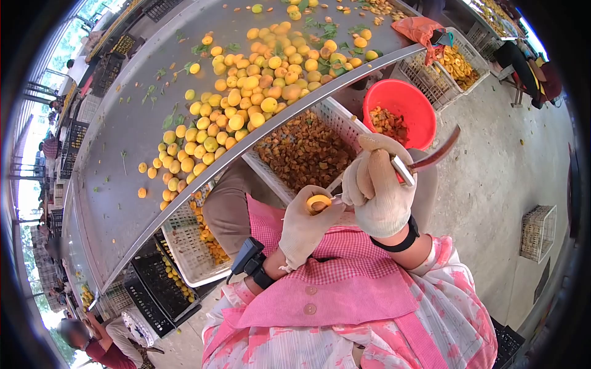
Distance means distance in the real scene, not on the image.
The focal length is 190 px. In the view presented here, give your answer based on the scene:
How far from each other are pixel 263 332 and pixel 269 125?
1.345 feet

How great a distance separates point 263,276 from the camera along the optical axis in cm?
28.1

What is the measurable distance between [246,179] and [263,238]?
307 mm

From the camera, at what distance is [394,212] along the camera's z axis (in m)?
0.17

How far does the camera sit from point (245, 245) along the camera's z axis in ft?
1.01

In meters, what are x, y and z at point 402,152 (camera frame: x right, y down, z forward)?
(0.104, -0.041, 0.157)

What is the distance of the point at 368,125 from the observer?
0.57m

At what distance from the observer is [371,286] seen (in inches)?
9.05

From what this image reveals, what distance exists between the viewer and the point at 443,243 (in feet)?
0.79

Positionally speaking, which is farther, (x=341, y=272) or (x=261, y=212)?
(x=261, y=212)

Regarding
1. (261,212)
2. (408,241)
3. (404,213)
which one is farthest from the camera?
(261,212)

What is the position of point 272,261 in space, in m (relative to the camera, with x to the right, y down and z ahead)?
(-0.034, 0.103, 0.285)

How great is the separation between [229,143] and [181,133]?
0.19 meters

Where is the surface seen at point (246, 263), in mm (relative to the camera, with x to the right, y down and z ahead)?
(-80, 114, 296)

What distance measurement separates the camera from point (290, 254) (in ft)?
0.89

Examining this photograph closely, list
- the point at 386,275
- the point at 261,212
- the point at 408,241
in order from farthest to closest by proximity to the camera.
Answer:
the point at 261,212 → the point at 386,275 → the point at 408,241

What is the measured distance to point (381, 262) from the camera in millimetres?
277

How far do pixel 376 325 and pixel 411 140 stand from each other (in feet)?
2.64

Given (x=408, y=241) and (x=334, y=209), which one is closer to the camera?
(x=408, y=241)

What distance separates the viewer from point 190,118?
0.51 meters

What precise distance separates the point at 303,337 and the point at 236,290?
0.16 meters

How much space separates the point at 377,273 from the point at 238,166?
618mm
